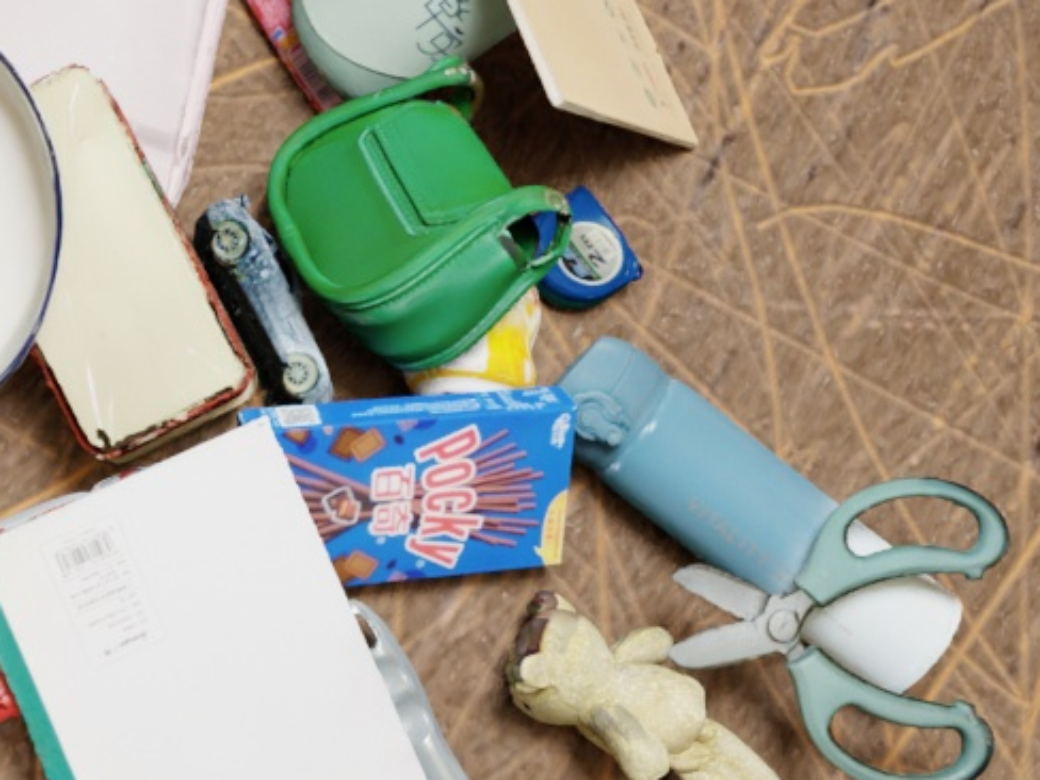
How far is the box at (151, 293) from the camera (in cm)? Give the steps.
Opposite edges: (32, 86), (206, 421)
Real size across the view ≈ 17.1 cm
Apparent size = √((206 - 32)² + (421 - 86)²) = 377 px
Focal length ≈ 1960 px
Depth = focal length · real size / apparent size = 1960 · 17.1 / 377 = 88.9 cm
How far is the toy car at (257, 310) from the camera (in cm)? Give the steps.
Opposite edges: (214, 203), (313, 402)
Real size across the view ≈ 10.6 cm
Apparent size = √((313 - 214)² + (402 - 203)²) = 222 px
Depth = focal length · real size / apparent size = 1960 · 10.6 / 222 = 93.6 cm
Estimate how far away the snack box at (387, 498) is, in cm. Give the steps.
Opposite edges: (240, 422), (570, 398)
Real size across the view ≈ 15.3 cm
Apparent size = √((570 - 240)² + (422 - 398)²) = 331 px
Depth = focal length · real size / apparent size = 1960 · 15.3 / 331 = 90.6 cm
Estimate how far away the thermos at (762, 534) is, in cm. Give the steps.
Opposite edges: (564, 372), (939, 660)
Real size across the view ≈ 22.9 cm
Apparent size = √((939 - 564)² + (660 - 372)²) = 473 px
Depth = focal length · real size / apparent size = 1960 · 22.9 / 473 = 94.9 cm
